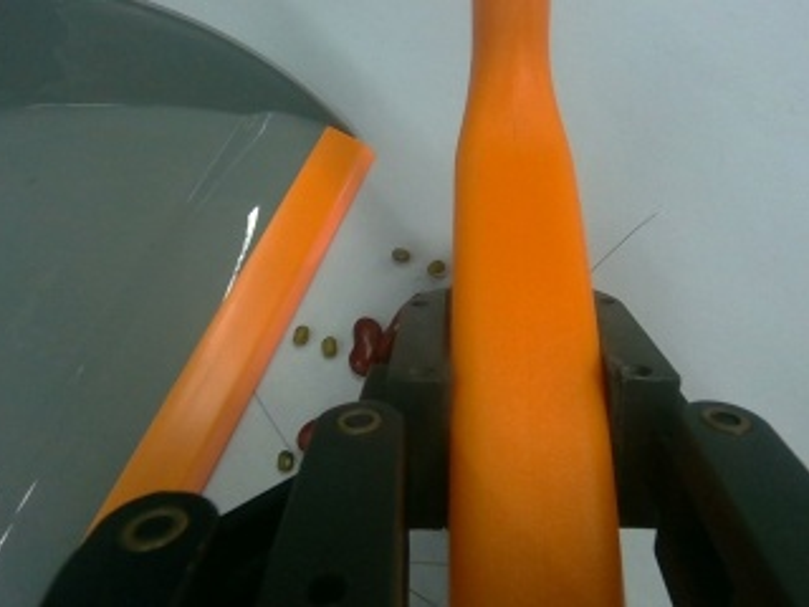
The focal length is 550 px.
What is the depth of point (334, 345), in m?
0.148
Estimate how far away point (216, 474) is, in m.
0.133
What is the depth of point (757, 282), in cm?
16.9
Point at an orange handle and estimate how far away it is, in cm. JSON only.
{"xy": [532, 491], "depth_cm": 7.3}
